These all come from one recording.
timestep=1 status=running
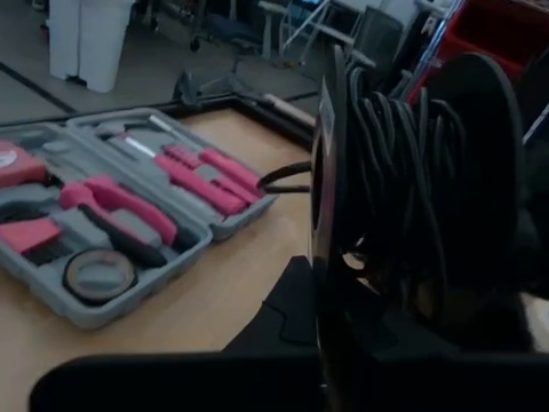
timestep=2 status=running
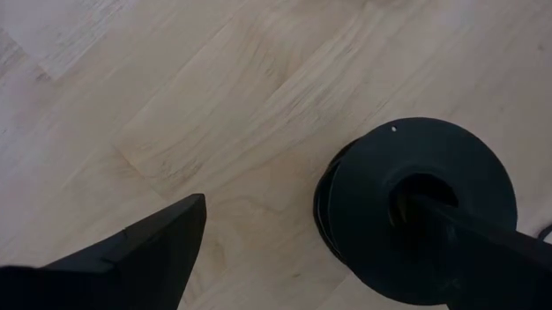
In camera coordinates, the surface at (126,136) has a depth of 15 cm.
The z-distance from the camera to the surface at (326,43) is 15 cm.
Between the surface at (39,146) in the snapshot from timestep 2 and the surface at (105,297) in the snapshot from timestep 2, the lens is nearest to the surface at (105,297) in the snapshot from timestep 2.
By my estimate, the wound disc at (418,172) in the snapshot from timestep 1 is 10 cm from the camera.
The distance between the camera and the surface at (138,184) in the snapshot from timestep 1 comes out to 33 cm.
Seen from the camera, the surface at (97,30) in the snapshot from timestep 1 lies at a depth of 222 cm.
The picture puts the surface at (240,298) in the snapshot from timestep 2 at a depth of 14 cm.
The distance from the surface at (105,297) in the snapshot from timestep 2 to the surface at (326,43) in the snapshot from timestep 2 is 14 cm.
